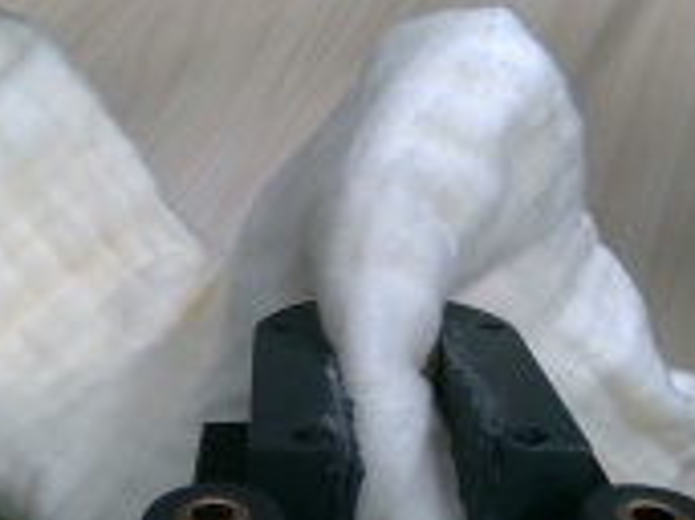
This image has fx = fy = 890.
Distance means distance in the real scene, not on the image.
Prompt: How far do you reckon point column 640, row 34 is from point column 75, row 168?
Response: 38.8 centimetres.

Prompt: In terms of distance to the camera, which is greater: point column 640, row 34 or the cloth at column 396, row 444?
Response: Point column 640, row 34.

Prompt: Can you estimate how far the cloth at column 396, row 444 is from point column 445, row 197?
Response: 3.5 centimetres.

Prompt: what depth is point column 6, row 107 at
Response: 17.8 centimetres.

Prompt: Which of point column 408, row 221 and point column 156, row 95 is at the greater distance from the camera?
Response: Point column 156, row 95.

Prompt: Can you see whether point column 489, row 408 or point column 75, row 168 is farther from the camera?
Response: Point column 75, row 168.

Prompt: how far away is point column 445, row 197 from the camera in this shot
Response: 11.3 centimetres.

